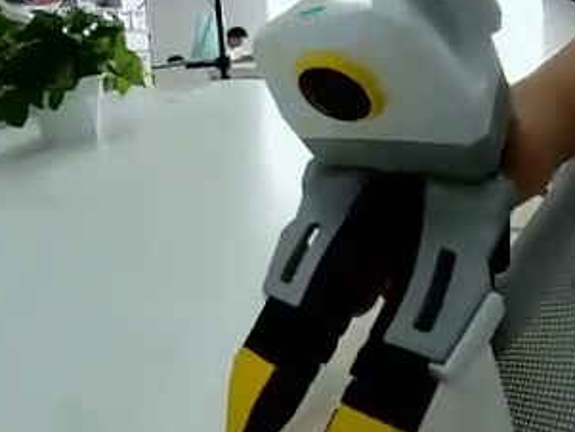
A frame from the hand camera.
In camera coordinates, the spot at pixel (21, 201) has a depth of 0.43 m.
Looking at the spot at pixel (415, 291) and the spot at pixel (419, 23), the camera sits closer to the spot at pixel (419, 23).
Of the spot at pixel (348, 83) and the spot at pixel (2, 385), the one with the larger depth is the spot at pixel (2, 385).
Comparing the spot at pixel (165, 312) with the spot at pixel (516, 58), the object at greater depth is the spot at pixel (516, 58).
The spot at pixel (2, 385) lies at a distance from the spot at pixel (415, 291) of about 0.21 m.
